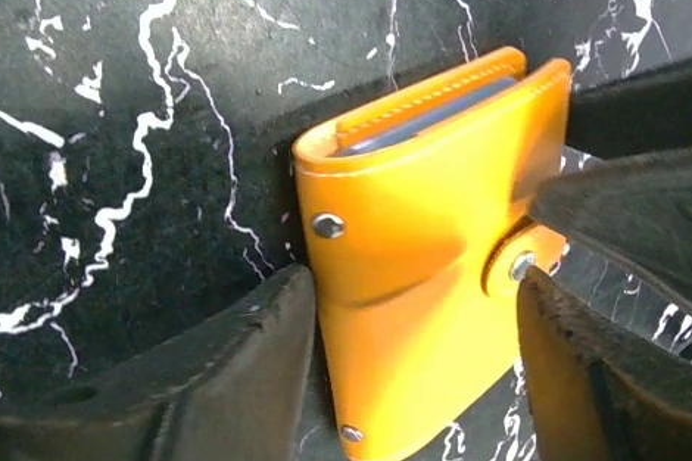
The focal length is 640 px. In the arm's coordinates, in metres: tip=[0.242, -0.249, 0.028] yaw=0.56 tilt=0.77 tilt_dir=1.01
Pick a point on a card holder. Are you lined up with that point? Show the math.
Card holder: pixel (426, 265)
Where the gripper would land, going straight down: (409, 273)
Offset right in the image ~ 0.004 m
Offset up in the image ~ 0.000 m
Image right, in the arm's axes = (cos(yaw), sin(yaw)) = (cos(0.56), sin(0.56)) = (0.847, 0.531)
Image up, in the arm's axes = (-sin(yaw), cos(yaw)) = (-0.531, 0.847)
Move = offset right * image right + offset up * image up = 0.004 * (0.847, 0.531) + 0.000 * (-0.531, 0.847) = (0.003, 0.002) m
Target = tip + move = (0.242, -0.249) + (0.003, 0.002) = (0.245, -0.247) m
Length of the move = sqrt(0.003**2 + 0.002**2) = 0.004 m
Lined up (within 0.02 m)? 0.004 < 0.02, so yes
